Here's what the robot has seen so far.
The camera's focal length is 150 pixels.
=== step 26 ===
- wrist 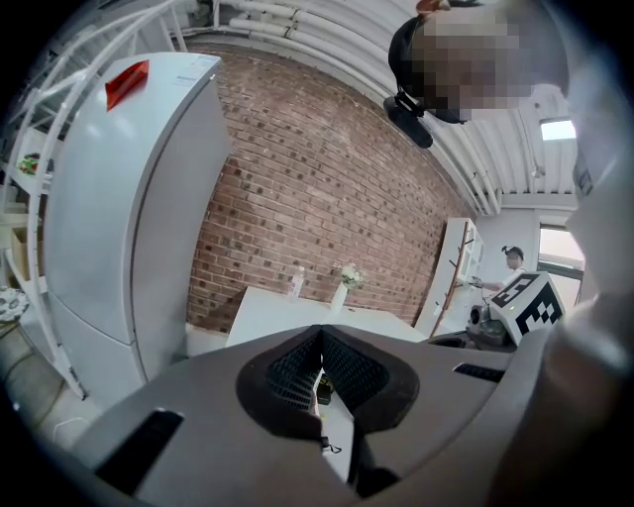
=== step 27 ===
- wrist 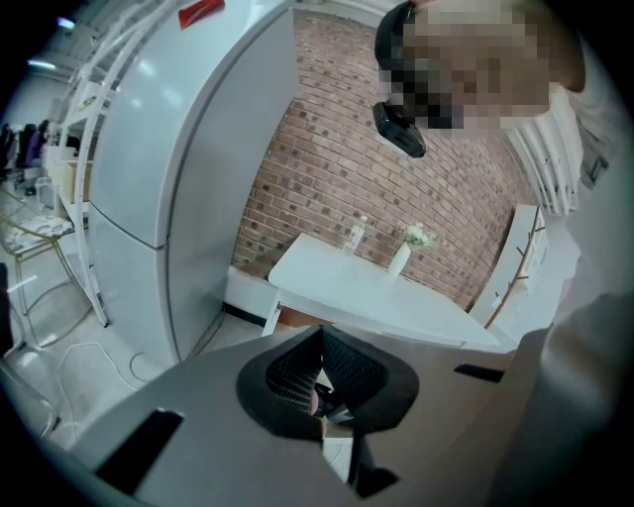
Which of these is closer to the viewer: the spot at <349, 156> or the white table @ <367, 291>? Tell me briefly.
The white table @ <367, 291> is nearer the lens.
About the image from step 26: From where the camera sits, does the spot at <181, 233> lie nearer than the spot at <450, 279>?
Yes
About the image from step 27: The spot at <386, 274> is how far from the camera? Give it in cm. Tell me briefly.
76.7 cm or so.
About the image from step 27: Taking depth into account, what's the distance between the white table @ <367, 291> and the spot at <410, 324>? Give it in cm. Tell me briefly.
Approximately 15.8 cm.
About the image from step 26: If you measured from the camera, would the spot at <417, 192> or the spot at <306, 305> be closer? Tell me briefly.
The spot at <306, 305> sits closer.
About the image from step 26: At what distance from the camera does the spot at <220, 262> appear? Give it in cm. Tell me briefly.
Around 77.9 cm.
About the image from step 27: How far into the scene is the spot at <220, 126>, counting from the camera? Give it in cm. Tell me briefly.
Roughly 28.7 cm.
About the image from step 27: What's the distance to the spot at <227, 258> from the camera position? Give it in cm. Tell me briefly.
Looks like 76.1 cm.
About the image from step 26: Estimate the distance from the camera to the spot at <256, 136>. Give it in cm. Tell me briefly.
Estimated at 73.7 cm.
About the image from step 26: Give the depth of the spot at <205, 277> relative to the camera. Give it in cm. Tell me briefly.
Its depth is about 75.5 cm.
